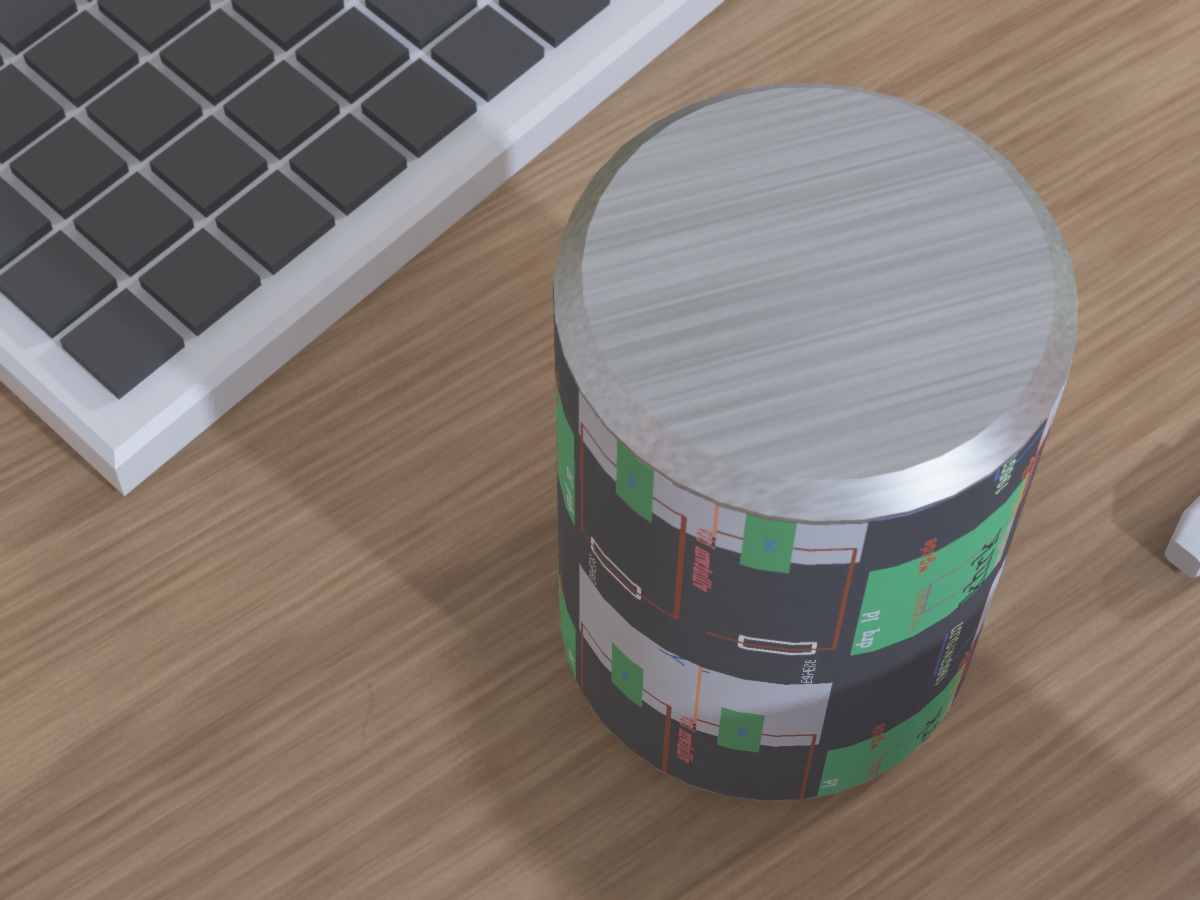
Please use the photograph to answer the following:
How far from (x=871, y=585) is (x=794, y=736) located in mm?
53

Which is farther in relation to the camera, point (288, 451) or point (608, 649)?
point (288, 451)

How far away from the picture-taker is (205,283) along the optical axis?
0.438 metres

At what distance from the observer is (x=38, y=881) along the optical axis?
39.8 centimetres

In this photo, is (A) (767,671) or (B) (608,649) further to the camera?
(B) (608,649)

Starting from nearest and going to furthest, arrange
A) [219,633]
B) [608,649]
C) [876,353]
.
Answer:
[876,353], [608,649], [219,633]

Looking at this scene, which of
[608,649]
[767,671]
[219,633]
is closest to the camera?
[767,671]

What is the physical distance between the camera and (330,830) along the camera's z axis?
1.320 feet

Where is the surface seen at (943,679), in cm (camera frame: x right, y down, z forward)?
(5.6, 3.7, 38.3)

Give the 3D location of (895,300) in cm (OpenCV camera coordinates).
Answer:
(4.1, -2.1, 32.5)

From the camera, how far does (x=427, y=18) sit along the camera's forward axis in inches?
18.50

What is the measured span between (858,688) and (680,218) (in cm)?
8.1

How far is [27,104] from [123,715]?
12.6 cm

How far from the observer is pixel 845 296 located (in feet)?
1.069

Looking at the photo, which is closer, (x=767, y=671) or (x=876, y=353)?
(x=876, y=353)

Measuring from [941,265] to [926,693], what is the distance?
0.084 m

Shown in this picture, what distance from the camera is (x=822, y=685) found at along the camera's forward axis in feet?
1.179

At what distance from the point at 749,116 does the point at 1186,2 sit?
19.0 centimetres

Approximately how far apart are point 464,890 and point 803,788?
2.36 inches

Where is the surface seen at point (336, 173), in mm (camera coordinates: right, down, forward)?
(-51, -53, 451)

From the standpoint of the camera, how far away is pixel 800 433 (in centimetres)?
31.5

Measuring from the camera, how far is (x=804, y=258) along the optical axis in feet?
1.079

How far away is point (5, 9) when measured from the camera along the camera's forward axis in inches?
18.52
